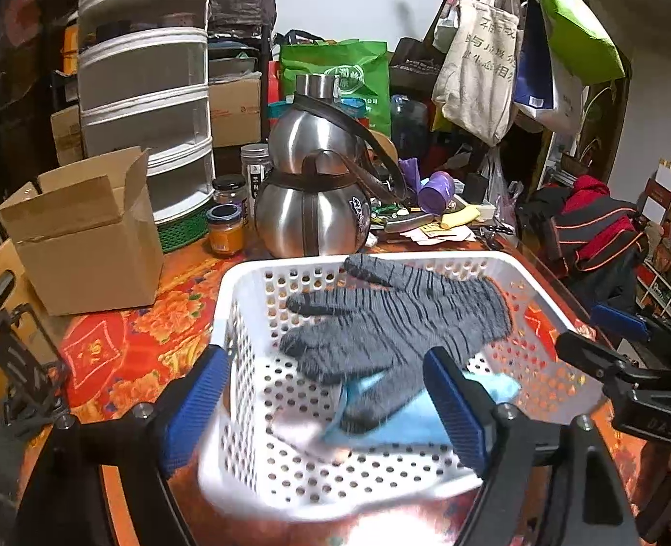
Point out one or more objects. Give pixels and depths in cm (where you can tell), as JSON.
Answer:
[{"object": "perforated white plastic basket", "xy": [236, 301]}, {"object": "rough grey knit glove", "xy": [396, 320], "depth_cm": 21.6}, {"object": "glossy steel gourd-shaped flask", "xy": [314, 203], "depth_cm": 35.6}]

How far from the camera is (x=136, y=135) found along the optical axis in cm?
33.9

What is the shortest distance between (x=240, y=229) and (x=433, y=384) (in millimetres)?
412

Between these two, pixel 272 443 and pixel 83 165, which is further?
pixel 83 165

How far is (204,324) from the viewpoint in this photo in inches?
14.02

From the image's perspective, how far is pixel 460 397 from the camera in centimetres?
8.3

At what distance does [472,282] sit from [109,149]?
514mm

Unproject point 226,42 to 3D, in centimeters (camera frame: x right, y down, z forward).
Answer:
(-30.1, -64.9, 61.2)

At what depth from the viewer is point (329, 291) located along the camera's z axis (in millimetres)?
247

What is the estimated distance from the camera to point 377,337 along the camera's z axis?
19.9 centimetres

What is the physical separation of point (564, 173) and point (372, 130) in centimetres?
165.7

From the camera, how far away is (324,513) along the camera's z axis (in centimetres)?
10.9

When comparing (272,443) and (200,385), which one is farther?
(272,443)

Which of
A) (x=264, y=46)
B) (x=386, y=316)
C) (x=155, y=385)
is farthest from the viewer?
(x=264, y=46)

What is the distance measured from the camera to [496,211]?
77.7cm

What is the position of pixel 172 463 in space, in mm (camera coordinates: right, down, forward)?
(-45, 53, 61)

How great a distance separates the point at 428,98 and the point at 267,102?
1.975 feet

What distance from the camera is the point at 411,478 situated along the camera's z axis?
215mm
